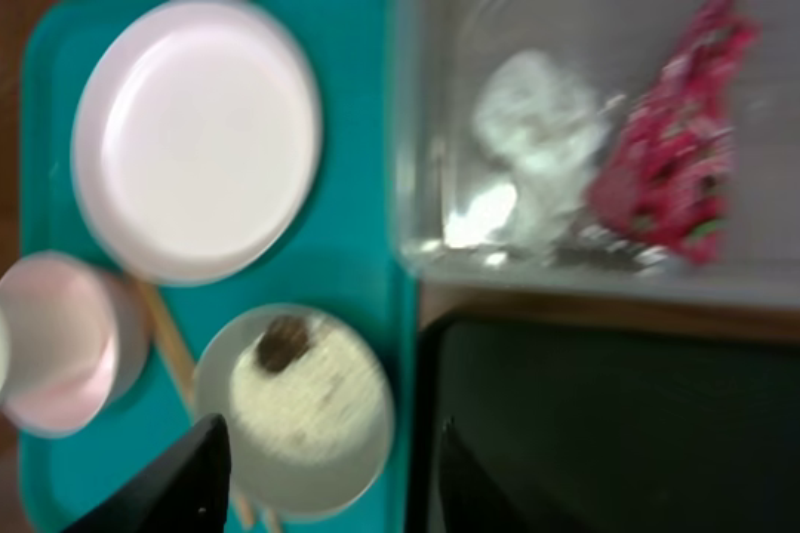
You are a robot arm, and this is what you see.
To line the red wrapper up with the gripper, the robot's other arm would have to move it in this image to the left.
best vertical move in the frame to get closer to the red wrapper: up
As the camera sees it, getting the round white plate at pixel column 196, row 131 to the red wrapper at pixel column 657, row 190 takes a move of 24 cm to the right, 6 cm down and 12 cm back.
